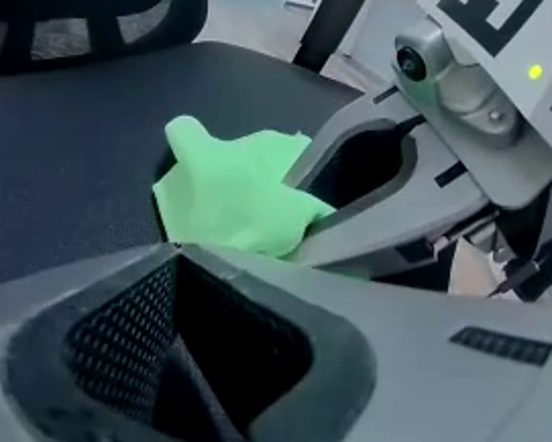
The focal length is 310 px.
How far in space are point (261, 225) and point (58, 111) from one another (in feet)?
0.67

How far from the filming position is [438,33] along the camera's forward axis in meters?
0.11

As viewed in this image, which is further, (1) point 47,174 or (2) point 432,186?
(1) point 47,174

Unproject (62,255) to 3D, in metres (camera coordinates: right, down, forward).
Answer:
(-0.102, 0.025, 0.135)

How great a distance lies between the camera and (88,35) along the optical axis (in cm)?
31.5

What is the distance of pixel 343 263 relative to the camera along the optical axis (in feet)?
0.45

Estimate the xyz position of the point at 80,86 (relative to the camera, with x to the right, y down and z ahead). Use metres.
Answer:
(-0.192, -0.123, 0.242)

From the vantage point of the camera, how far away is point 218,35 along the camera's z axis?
1.76m

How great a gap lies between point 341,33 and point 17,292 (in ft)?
1.52

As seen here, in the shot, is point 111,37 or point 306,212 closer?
point 306,212

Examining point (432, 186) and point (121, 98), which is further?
point (121, 98)

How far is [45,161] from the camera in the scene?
167mm

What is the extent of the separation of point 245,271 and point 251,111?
23.6cm

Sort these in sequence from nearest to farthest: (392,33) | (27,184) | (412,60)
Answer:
(412,60)
(27,184)
(392,33)

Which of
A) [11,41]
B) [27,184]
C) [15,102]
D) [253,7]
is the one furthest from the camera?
[253,7]

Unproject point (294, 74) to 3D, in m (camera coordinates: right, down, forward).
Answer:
(0.032, -0.189, 0.384)

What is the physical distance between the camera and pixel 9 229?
0.13 m

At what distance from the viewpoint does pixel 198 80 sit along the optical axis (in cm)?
31.8

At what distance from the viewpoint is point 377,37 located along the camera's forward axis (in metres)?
2.17

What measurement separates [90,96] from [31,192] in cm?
14.0

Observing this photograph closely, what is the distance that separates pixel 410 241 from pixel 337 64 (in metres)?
2.52

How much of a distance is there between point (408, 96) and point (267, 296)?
0.12m

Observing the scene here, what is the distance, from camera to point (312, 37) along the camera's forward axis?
1.334 feet
